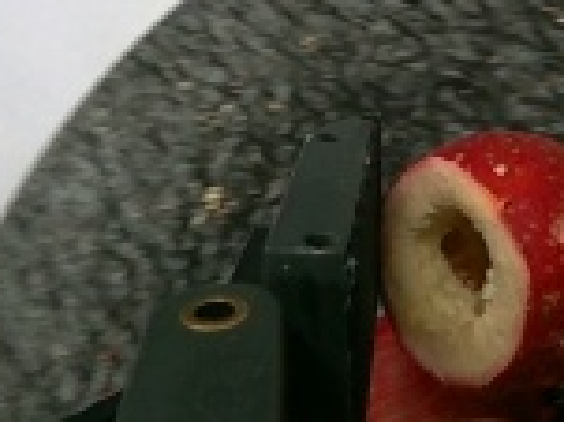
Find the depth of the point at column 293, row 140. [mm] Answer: 197mm
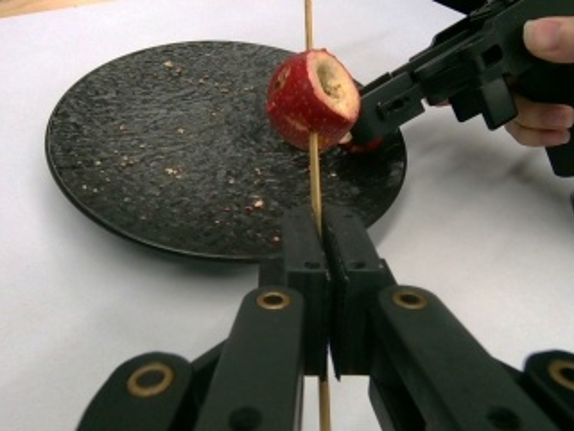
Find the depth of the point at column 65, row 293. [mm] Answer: 170mm
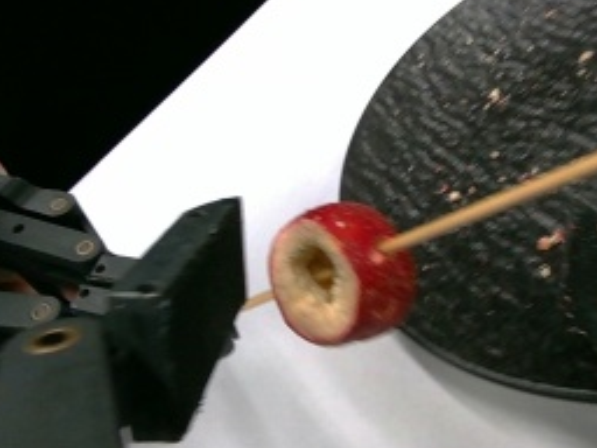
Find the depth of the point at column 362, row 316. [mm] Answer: 100mm
